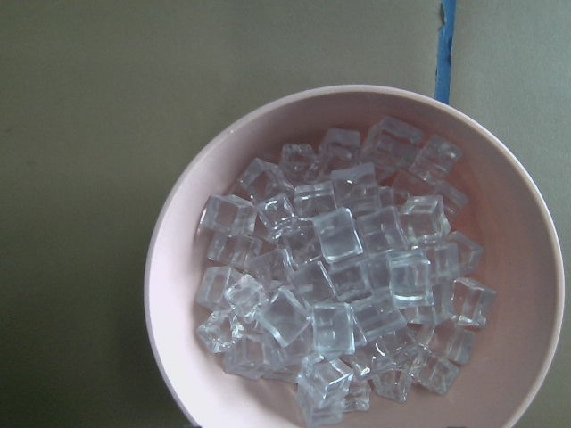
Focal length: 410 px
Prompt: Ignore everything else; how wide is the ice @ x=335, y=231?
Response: About 0.019 m.

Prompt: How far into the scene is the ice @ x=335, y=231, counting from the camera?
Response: 0.219 m, roughly.

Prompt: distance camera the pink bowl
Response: 0.222 m or so.

